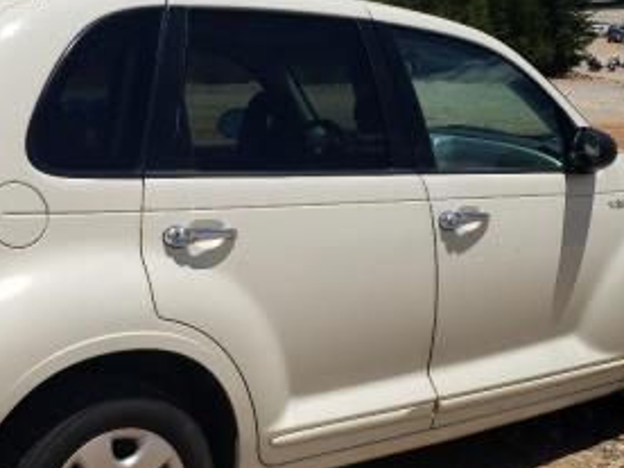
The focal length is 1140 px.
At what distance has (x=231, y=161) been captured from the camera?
350 centimetres

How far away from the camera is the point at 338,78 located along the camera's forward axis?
3.88 m

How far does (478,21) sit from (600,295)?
46230mm

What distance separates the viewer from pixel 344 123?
3844mm

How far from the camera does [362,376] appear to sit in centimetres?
380

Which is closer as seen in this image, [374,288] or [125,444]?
[125,444]

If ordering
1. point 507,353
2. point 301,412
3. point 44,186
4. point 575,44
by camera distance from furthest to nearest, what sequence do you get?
1. point 575,44
2. point 507,353
3. point 301,412
4. point 44,186

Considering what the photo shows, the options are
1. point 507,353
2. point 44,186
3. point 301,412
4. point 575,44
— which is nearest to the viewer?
point 44,186

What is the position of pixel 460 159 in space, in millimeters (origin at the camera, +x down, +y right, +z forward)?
(-261, 520, 4196)

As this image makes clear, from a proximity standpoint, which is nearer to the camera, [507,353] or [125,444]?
[125,444]

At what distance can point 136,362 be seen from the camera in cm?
321

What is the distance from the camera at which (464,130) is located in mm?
4391

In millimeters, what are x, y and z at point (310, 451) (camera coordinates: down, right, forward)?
(697, -3, 3660)

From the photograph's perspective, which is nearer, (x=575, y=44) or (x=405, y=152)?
(x=405, y=152)

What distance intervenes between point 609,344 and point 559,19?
50625 mm

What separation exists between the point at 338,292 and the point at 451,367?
0.66 m

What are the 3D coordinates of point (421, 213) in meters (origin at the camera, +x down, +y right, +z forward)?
(-0.06, 0.36, 3.91)

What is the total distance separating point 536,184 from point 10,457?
2.28 metres

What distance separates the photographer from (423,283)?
391cm

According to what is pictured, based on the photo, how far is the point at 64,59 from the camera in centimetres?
317

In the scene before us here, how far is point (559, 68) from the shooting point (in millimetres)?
52365

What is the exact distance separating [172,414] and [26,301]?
59 cm

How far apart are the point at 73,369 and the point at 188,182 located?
0.66 m
